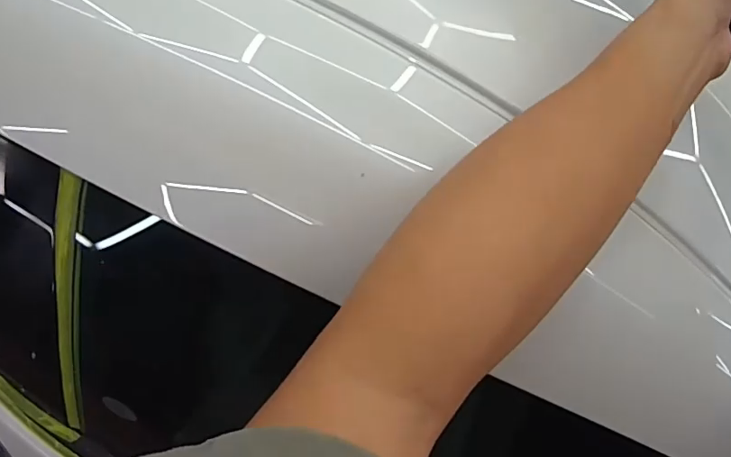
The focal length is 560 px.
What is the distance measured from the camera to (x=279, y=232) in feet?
0.931

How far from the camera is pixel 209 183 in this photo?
27.9cm

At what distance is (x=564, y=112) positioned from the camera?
7.87 inches

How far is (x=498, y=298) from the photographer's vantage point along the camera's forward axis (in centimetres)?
17.4

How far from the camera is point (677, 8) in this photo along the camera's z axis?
0.709 feet

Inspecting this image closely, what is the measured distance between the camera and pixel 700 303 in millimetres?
380
